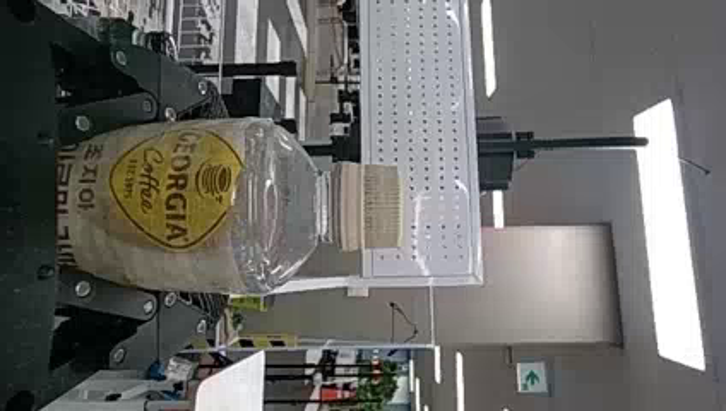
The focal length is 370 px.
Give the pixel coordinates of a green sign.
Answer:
(531,377)

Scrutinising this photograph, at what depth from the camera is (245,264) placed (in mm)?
103

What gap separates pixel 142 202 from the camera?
0.10 m

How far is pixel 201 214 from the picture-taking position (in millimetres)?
96

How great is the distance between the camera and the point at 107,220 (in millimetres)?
100

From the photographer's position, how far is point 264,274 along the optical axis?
108 millimetres

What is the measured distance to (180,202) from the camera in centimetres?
9.7

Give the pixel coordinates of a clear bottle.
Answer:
(278, 201)

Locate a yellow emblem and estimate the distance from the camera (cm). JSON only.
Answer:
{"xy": [175, 189], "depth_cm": 9.7}

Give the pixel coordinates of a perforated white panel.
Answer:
(420, 103)

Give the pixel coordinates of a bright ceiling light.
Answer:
(672, 240)

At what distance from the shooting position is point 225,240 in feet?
0.32
